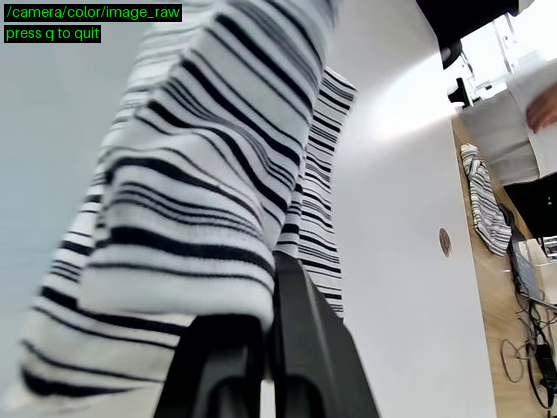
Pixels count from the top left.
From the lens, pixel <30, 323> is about 11 cm away.
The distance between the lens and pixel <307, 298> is 6 cm.
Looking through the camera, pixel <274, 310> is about 6 cm away.
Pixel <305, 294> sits 6 cm from the camera.
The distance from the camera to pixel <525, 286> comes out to 67 cm.
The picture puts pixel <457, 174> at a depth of 53 cm.
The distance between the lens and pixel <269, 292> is 6 cm.
